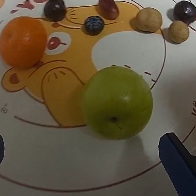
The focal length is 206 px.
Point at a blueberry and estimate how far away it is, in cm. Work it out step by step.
Pixel: (93, 24)
Endpoints: (83, 23), (103, 28)
Size in pixels = √((103 - 83)² + (28 - 23)²) = 21 px
Actual size ≈ 2.1 cm
Depth = focal length × actual size / size in pixels = 206 × 2.1 / 21 = 20.6 cm
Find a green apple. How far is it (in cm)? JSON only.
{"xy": [117, 102], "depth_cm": 11.9}
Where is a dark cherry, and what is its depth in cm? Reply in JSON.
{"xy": [54, 8], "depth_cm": 21.5}
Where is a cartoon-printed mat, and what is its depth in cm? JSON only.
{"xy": [50, 185], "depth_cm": 13.1}
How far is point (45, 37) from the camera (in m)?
0.186
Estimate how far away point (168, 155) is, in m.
0.097
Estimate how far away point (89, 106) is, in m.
0.125
